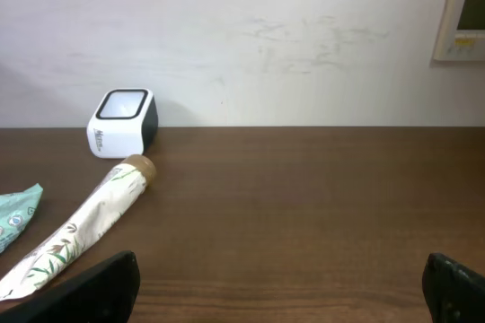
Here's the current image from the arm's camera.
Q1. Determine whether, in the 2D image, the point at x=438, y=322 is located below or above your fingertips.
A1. below

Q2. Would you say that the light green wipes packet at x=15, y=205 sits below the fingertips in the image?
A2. no

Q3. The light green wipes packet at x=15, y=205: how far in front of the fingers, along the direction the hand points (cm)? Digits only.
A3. 20.8

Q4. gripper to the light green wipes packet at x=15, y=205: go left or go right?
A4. left

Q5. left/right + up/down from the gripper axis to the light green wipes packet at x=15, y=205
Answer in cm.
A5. left by 30.6, then down by 11.5

